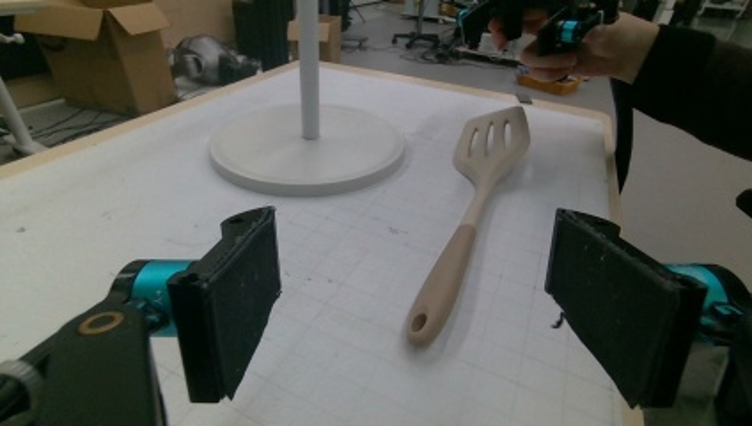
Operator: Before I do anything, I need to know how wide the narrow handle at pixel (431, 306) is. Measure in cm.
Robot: 2.0
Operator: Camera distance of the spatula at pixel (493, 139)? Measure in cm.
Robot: 39.8
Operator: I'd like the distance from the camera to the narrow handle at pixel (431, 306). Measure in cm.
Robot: 22.4
